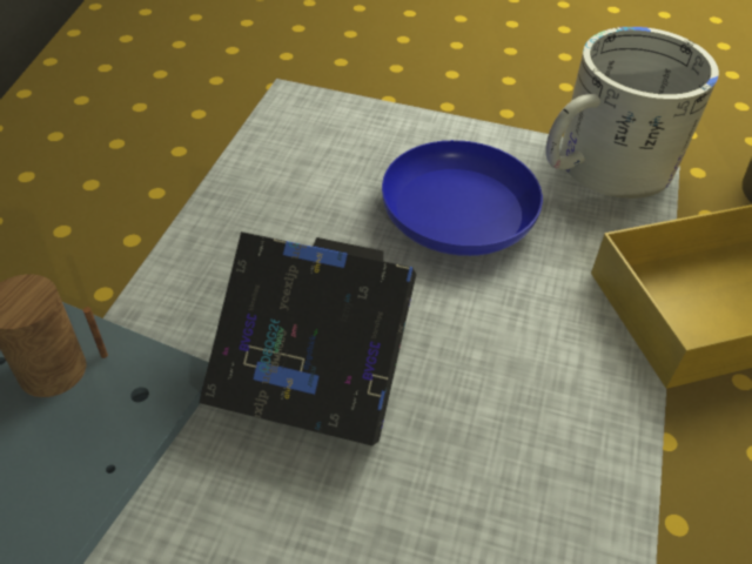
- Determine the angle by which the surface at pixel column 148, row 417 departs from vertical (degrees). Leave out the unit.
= 90
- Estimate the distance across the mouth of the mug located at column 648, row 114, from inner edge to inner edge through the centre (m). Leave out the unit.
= 0.09
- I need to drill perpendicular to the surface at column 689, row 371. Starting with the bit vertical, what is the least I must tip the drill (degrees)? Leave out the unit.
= 90
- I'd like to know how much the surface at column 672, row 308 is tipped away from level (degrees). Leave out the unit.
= 0
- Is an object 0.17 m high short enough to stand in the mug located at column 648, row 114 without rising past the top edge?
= no
